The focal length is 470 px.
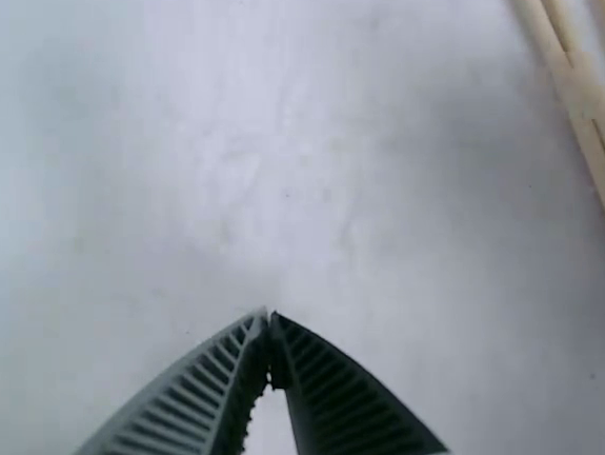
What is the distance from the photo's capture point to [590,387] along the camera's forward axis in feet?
0.48

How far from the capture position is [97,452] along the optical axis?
0.08 metres

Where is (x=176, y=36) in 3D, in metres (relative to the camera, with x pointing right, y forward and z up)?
(-0.048, 0.181, 0.072)

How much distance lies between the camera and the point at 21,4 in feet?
0.63

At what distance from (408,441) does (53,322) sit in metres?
0.14

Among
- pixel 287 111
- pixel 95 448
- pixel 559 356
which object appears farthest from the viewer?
pixel 287 111

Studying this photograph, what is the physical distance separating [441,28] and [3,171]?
0.557 ft

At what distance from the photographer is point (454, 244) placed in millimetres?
158

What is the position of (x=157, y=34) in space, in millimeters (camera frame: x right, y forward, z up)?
(-55, 182, 73)

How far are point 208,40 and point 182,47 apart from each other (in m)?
0.01

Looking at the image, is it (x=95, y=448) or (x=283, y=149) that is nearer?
(x=95, y=448)

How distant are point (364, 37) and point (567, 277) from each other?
0.347 ft

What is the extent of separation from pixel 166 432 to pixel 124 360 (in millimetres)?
90

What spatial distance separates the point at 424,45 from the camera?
6.57 inches

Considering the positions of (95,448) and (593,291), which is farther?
(593,291)

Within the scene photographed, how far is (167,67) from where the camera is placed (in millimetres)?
179

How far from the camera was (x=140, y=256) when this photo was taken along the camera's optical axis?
6.72 inches

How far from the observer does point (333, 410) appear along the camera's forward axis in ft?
0.31

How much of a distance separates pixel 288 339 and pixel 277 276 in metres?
0.05

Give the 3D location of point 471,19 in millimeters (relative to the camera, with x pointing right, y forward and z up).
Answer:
(58, 166, 71)

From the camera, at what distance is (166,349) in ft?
0.54

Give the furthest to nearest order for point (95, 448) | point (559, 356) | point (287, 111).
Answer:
point (287, 111) → point (559, 356) → point (95, 448)
